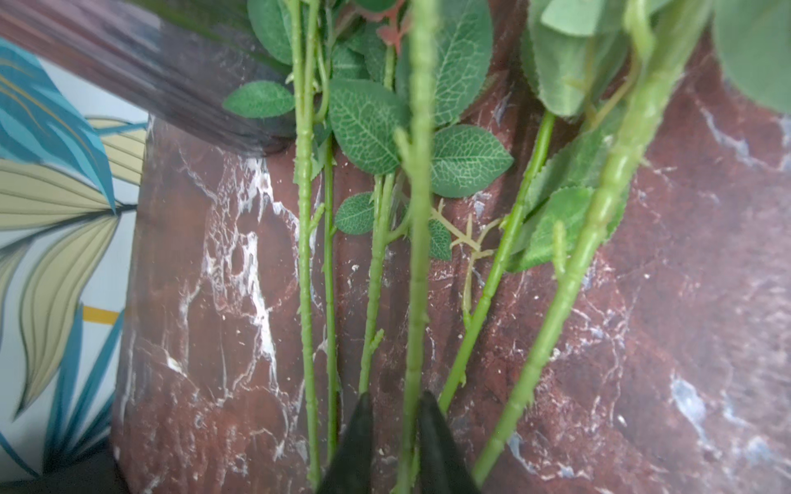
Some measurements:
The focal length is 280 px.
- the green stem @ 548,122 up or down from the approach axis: Up.
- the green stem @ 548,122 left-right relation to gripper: Right.
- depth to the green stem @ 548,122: 11.0 centimeters.
